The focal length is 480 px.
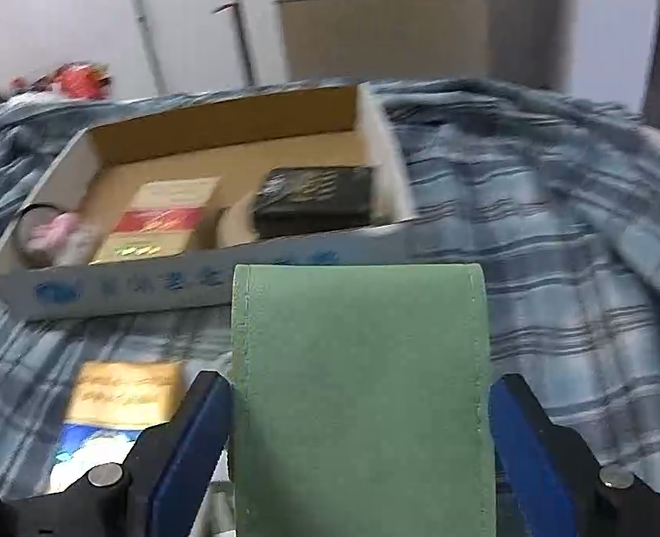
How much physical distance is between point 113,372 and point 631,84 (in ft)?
4.57

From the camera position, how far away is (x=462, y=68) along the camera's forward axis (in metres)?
1.09

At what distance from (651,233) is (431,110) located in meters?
0.21

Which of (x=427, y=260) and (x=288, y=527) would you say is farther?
(x=427, y=260)

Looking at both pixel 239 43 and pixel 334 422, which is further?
pixel 239 43

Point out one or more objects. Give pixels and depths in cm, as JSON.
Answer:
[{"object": "green felt pouch", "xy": [361, 436], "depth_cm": 11.2}, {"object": "shallow cardboard box", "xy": [201, 281], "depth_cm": 22.9}]

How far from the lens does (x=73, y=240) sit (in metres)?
0.26

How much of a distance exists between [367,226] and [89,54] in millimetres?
3550

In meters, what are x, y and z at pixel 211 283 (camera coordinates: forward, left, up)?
(0.231, 0.059, -0.008)

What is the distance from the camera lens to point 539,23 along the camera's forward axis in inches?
51.79

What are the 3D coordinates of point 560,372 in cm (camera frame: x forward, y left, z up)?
(18.9, -10.0, -4.6)

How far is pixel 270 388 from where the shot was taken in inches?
4.57

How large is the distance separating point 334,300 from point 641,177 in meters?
0.22

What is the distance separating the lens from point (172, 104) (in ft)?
1.43

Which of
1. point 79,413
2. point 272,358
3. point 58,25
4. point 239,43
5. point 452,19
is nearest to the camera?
point 272,358

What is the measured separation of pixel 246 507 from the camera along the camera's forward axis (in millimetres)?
106

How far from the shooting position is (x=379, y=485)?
0.357 ft

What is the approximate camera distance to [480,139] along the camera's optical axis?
1.143ft
